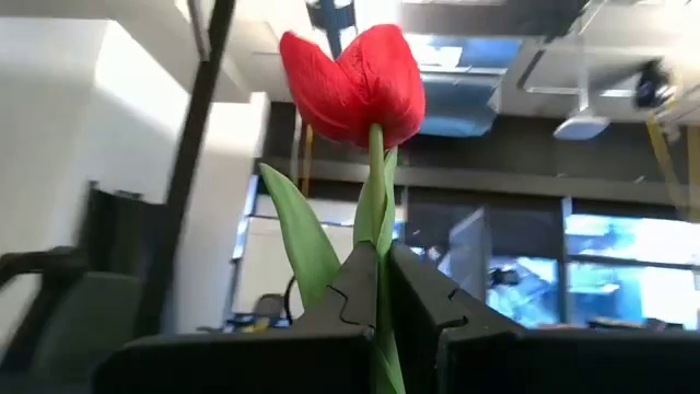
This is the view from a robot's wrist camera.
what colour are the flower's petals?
The petals are bright red.
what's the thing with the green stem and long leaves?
a tulip, likely artificial
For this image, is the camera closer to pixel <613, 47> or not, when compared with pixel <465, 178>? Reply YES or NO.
YES
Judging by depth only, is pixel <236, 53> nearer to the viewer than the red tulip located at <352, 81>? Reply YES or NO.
NO
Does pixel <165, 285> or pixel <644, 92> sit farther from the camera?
Pixel <644, 92>
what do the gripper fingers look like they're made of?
They look like dark plastic or rubber.
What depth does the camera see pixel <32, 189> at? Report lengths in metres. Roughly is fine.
~2.4 m
